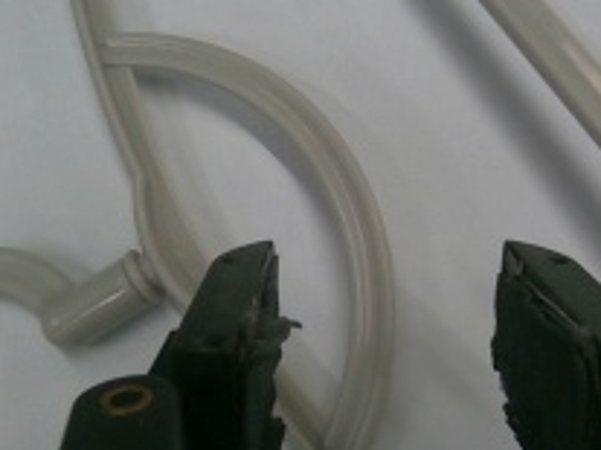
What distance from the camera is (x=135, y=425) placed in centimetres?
6.3

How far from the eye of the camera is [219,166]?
0.160 meters

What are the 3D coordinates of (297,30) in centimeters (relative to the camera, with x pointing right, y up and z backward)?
(0.0, 5.1, -16.8)

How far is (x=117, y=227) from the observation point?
0.523 ft

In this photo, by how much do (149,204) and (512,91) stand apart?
93mm

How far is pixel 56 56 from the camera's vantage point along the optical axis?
0.580ft

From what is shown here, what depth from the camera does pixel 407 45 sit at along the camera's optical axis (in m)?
0.162

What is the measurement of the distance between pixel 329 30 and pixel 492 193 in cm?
6.0

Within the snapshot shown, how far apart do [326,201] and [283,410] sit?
50 millimetres

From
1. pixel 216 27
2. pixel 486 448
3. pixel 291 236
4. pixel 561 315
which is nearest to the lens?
pixel 561 315

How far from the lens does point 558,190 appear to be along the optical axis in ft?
0.477

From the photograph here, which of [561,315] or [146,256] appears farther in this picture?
[146,256]

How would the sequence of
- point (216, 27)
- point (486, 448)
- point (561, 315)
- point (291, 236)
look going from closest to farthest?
point (561, 315)
point (486, 448)
point (291, 236)
point (216, 27)

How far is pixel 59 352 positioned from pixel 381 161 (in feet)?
0.295

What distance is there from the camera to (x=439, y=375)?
0.450 feet

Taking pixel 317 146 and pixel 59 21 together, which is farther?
pixel 59 21

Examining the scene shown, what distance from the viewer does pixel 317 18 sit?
0.168 metres

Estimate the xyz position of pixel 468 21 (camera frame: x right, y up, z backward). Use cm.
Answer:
(4.3, 5.2, -16.2)

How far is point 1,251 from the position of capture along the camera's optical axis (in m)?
0.159

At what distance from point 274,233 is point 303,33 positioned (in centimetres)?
5.5

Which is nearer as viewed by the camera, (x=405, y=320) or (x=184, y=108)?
(x=405, y=320)

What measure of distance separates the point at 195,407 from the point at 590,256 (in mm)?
105

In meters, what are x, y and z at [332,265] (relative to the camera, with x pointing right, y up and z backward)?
(0.008, -0.010, -0.148)
